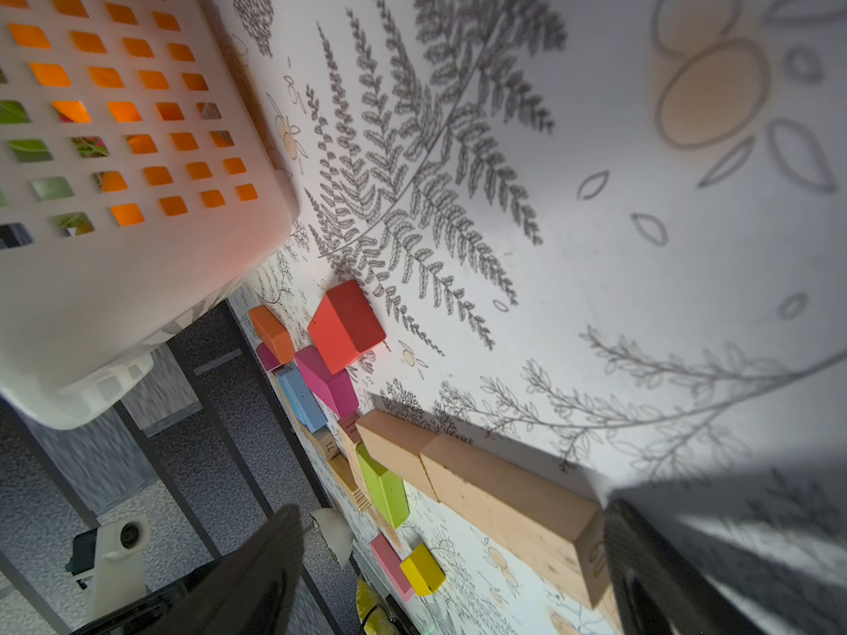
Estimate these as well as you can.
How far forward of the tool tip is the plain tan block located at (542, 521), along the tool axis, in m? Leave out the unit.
0.006

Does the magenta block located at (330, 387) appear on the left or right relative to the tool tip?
left

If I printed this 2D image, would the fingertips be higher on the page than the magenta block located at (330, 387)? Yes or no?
no

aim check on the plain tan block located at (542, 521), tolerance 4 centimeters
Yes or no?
yes

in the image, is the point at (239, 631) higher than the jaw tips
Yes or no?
no

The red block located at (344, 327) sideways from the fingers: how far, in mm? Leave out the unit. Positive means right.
-47

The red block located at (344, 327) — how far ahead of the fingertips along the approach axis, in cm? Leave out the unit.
7.5

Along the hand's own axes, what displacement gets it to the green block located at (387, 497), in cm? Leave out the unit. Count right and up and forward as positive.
[-4.3, -11.7, 10.1]

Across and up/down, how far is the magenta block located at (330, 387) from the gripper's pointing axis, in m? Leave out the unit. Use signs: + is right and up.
[-0.079, -0.051]

